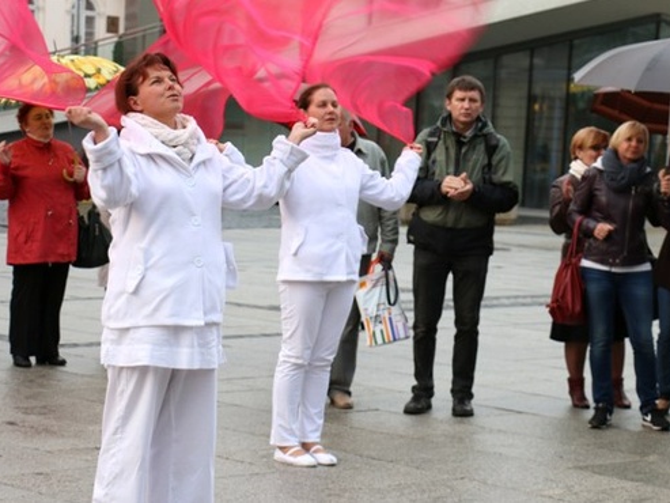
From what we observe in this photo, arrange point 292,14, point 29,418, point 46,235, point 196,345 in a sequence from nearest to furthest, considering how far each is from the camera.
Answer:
1. point 196,345
2. point 292,14
3. point 29,418
4. point 46,235

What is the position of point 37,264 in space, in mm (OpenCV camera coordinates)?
(-2200, 95, 11662)

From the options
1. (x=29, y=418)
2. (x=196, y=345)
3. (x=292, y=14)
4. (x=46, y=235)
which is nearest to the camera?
(x=196, y=345)

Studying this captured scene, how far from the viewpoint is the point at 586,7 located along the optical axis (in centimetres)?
3541

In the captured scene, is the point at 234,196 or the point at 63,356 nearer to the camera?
the point at 234,196

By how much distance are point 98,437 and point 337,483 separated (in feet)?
5.15

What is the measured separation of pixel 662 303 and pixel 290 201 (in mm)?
3083

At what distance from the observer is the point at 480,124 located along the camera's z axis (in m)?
10.0

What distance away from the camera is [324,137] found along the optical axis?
27.8ft

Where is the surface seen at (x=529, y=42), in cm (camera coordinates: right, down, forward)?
(481, -516, 3915)

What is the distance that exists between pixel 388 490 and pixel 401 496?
0.55 feet

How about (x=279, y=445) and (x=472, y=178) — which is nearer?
(x=279, y=445)

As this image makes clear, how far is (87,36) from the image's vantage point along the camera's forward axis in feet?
214

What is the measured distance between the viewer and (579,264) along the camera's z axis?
402 inches

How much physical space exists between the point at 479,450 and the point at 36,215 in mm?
4249

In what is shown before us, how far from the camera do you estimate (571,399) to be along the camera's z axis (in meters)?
10.8

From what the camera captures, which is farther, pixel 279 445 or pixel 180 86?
pixel 279 445

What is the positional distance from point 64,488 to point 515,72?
33.4 metres

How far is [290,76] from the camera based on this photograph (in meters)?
7.67

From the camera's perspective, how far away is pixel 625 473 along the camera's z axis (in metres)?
8.36

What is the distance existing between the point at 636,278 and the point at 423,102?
3248 centimetres

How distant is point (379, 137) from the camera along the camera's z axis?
38.7 m

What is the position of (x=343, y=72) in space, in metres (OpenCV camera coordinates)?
(0.04, -0.90, 7.97)
